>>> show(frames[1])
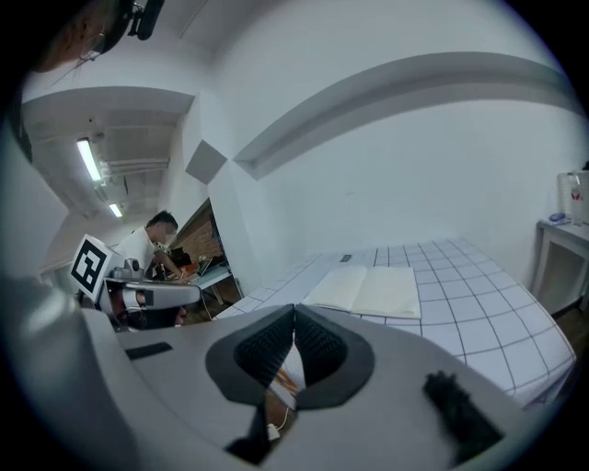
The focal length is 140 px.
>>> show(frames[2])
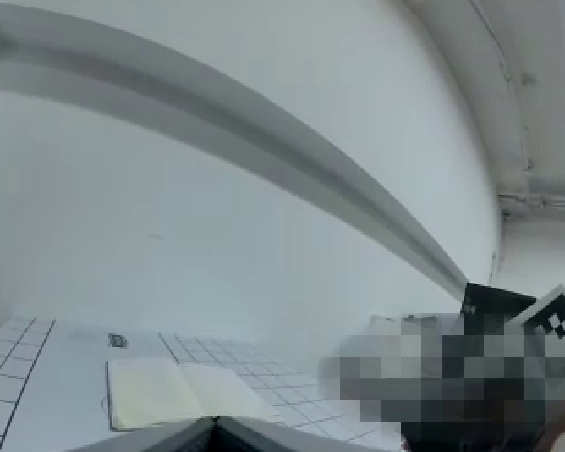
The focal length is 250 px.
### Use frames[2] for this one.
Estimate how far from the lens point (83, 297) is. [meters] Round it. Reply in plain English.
The camera is 0.51 m from point (83, 297).

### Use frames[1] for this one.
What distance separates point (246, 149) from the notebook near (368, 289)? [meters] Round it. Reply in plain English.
About 0.90 m apart.

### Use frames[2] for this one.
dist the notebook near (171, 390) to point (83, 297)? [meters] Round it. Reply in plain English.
0.38 m

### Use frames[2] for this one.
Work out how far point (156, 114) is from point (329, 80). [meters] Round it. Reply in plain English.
Approximately 0.60 m.

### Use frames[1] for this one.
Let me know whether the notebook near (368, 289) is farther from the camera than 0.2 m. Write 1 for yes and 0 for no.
1

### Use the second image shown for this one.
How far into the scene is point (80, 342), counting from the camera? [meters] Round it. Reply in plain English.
Estimated at 0.40 m.

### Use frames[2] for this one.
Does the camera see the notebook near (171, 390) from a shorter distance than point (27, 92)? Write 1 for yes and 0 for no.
1

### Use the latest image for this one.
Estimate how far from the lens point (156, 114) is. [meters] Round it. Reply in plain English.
It's roughly 0.67 m from the lens.

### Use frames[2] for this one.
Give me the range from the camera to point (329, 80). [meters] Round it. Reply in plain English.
Its depth is about 0.92 m.

